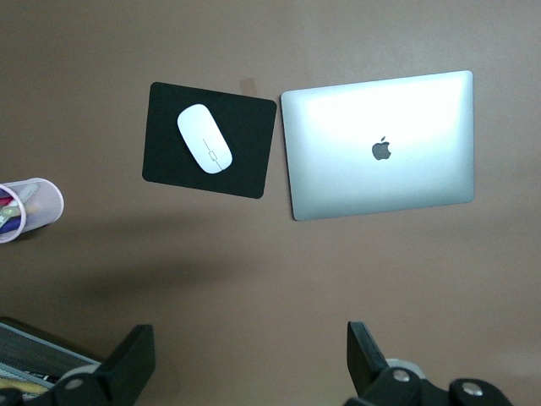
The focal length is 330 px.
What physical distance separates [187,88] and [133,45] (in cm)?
10.7

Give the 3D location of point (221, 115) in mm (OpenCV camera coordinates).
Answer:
(-83, -148, 532)

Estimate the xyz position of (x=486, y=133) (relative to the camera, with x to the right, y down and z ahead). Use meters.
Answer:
(0.348, -0.120, 0.530)

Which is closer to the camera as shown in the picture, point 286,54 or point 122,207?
point 286,54

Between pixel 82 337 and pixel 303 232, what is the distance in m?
0.459

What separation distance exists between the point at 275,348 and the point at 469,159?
18.57 inches

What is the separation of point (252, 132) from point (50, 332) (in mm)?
530

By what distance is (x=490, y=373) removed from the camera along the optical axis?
608 millimetres

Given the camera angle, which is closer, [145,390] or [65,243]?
[65,243]

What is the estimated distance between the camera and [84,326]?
1.983 ft

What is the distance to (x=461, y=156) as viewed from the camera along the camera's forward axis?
0.533 m

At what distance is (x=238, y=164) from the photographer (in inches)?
21.50

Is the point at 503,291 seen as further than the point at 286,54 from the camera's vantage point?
Yes

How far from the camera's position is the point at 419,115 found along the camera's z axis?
52.3 cm

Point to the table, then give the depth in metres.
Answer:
(251, 355), 0.609 metres

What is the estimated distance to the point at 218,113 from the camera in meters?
0.532

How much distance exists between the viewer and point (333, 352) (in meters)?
0.605

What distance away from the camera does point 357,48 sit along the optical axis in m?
0.511
